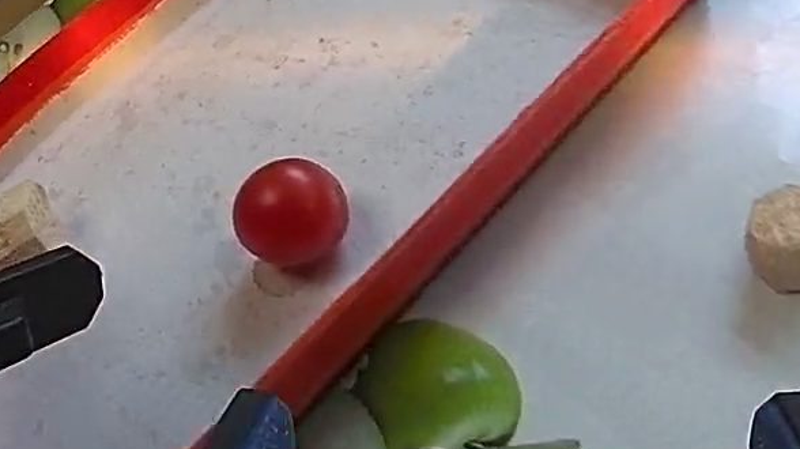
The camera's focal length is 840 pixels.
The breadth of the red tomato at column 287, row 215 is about 3.2 cm.
